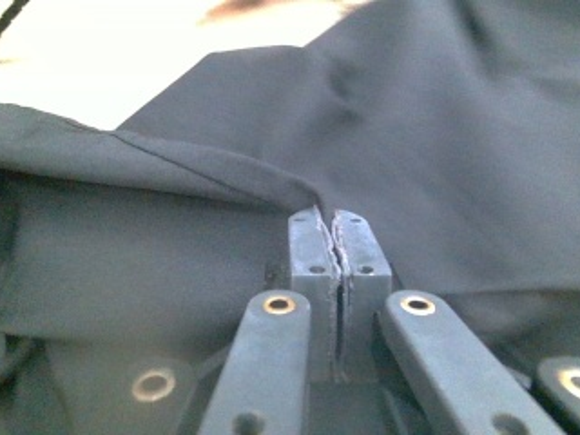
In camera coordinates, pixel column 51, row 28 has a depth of 31.0 cm.
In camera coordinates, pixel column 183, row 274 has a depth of 13.5 cm.
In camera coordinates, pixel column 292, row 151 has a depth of 17.4 cm.
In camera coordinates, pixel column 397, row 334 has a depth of 6.6 cm.
